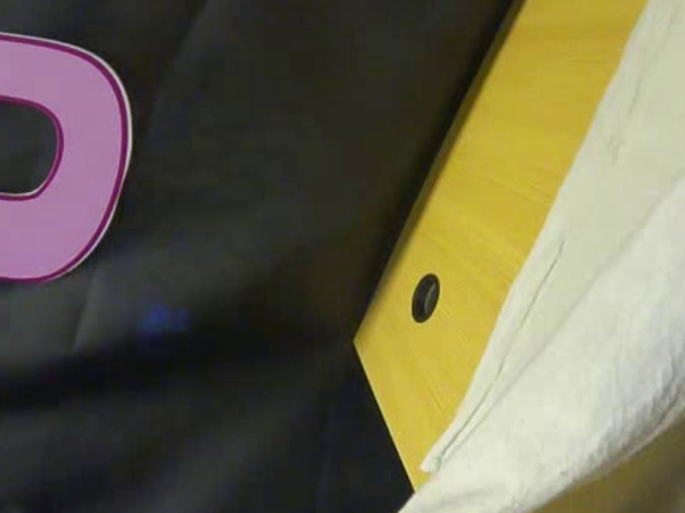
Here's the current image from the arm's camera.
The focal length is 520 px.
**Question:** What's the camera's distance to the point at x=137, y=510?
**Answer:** about 54.1 cm

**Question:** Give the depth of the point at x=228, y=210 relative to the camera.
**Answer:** about 54.4 cm

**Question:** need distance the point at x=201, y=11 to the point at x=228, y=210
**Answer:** about 24.5 cm

